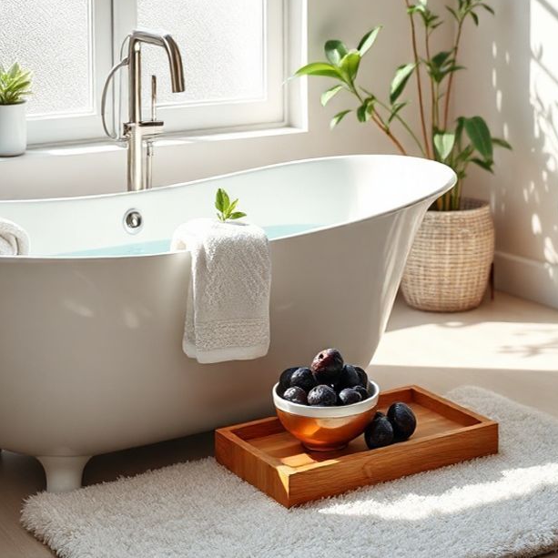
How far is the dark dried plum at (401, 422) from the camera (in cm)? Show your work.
Opposite edges: (396, 402), (407, 440)
Physical span ≈ 9.3 cm
Apparent span = sqrt((407 - 396)^2 + (440 - 402)^2) = 40 px
Focal length ≈ 1230 px
Distance from the camera = focal length * physical span / apparent span = 1230 * 9.3 / 40 = 286.0 cm
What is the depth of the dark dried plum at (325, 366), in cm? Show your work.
Opposite edges: (329, 348), (329, 384)
Physical span ≈ 8.4 cm
Apparent span = 384 - 348 = 36 px
Distance from the camera = focal length * physical span / apparent span = 1230 * 8.4 / 36 = 287.0 cm
